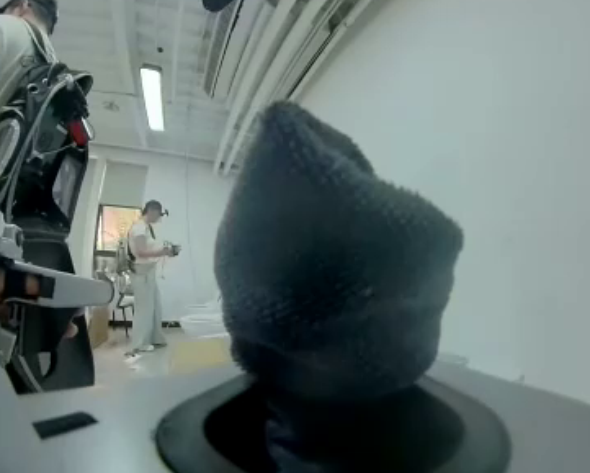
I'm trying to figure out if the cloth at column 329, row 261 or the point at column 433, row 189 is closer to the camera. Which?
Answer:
the cloth at column 329, row 261
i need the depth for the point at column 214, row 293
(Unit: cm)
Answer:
approximately 379.5 cm
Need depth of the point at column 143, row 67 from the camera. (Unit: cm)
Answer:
approximately 171.9 cm
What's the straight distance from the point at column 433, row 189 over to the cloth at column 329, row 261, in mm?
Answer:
approximately 874 mm
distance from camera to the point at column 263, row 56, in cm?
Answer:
approximately 160.7 cm
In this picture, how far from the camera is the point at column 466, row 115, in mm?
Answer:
approximately 646 mm
